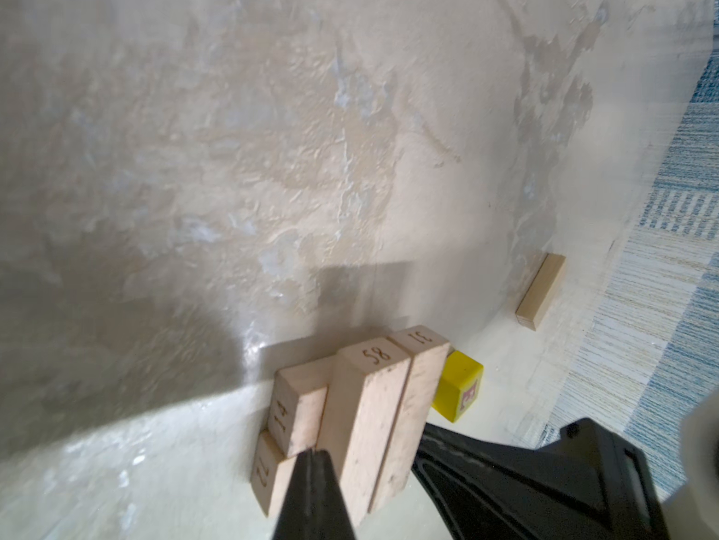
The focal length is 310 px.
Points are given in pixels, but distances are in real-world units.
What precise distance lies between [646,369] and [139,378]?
84.2 centimetres

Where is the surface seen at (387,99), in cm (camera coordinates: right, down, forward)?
(0.8, -5.4, 10.6)

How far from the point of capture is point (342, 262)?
117 mm

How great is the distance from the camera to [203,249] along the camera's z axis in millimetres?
77

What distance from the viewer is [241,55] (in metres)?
0.069

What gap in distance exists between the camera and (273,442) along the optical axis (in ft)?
0.373

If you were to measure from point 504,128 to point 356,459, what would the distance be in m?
0.161

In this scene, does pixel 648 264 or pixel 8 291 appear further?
pixel 648 264

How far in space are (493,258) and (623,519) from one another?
0.126 m

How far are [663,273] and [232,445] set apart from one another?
2.586 ft

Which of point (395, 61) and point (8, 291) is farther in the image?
point (395, 61)

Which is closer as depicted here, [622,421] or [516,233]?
[516,233]

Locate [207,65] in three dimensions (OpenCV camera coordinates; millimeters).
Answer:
(-35, -43, 64)

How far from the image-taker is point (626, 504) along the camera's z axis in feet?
0.481

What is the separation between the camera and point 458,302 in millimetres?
203

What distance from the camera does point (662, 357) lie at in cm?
65.4

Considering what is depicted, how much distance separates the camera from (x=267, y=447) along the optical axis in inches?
4.41

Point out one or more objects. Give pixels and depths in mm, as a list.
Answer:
- yellow red-lettered block [458, 392]: 198 mm
